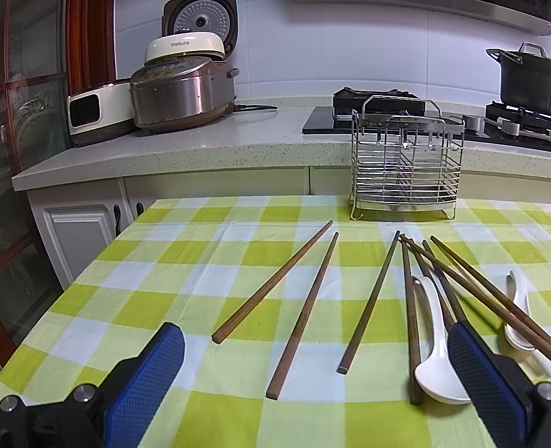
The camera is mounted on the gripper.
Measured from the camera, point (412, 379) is 7.8 inches away.
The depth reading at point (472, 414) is 6.3 inches.
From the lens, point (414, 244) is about 14.3 inches away.
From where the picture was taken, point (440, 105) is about 36.4 inches away.
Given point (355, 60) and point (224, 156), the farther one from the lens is point (355, 60).
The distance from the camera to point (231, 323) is 10.8 inches.
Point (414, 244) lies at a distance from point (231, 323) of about 9.3 inches.
